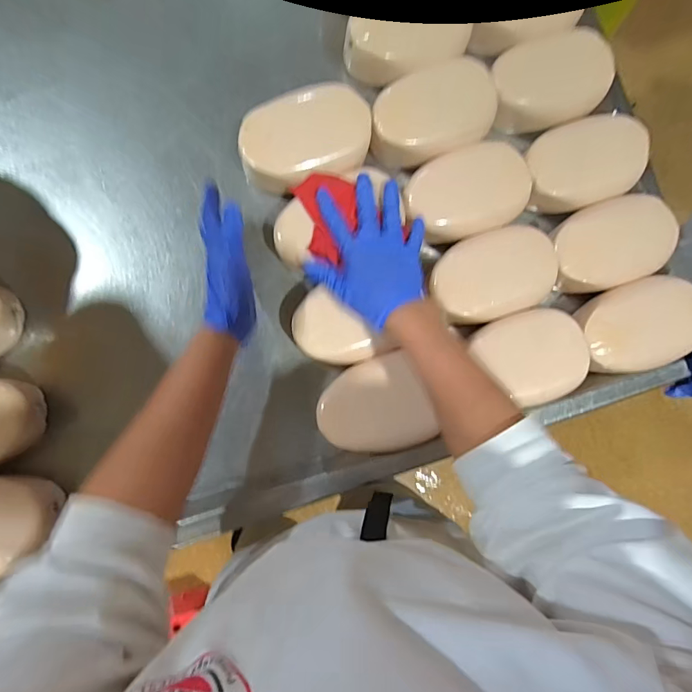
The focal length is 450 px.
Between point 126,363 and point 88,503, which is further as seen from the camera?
point 126,363

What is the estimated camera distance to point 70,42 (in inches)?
21.14

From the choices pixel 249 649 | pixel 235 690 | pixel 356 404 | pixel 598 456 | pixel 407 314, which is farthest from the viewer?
pixel 598 456

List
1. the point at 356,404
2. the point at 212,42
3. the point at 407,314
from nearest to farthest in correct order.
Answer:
1. the point at 407,314
2. the point at 356,404
3. the point at 212,42

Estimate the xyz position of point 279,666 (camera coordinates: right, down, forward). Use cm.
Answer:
(-3.1, 14.9, 20.9)

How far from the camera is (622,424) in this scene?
133.9 cm

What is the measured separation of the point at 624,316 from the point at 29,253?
679mm

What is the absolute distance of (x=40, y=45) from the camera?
1.742 feet

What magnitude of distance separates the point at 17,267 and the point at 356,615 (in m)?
0.53

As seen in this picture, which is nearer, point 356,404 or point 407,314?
point 407,314

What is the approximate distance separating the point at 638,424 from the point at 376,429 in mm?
1204

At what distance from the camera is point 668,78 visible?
160.0cm

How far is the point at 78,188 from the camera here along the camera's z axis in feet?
1.72

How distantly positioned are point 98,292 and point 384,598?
0.46 metres

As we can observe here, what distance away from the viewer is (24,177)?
1.723 ft

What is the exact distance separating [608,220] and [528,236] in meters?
0.13

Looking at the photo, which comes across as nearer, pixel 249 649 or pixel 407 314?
pixel 249 649

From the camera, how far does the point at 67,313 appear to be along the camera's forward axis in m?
0.51

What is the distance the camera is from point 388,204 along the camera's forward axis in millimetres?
486

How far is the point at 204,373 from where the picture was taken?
39.3cm

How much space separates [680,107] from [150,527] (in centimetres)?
200.1

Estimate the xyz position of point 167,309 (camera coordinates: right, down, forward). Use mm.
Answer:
(-210, -43, 530)

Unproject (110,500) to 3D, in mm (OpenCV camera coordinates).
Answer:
(-176, 115, 336)
